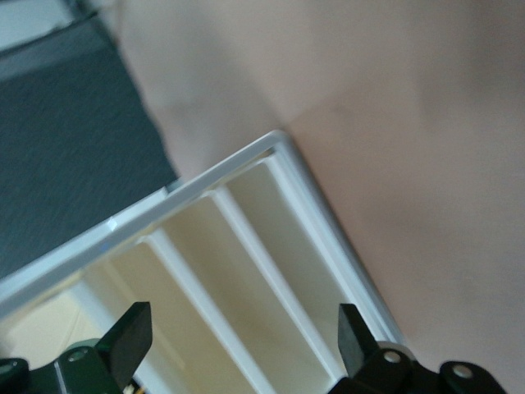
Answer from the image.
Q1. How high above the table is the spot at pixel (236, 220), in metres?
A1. It's 0.091 m up.

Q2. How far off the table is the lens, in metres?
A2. It's 0.183 m up.

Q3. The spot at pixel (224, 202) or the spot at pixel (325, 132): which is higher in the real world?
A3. It's the spot at pixel (224, 202).

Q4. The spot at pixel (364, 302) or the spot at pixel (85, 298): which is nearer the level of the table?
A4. The spot at pixel (364, 302) is lower.

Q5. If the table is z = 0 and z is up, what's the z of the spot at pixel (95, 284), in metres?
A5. It's 0.215 m up.

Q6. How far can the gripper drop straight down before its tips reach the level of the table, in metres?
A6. The tips are 0.155 m up.

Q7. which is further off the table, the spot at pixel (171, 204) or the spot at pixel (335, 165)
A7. The spot at pixel (171, 204) is higher.

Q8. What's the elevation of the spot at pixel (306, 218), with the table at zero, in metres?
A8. It's 0.024 m up.

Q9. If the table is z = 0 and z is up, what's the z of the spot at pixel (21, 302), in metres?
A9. Its height is 0.256 m.

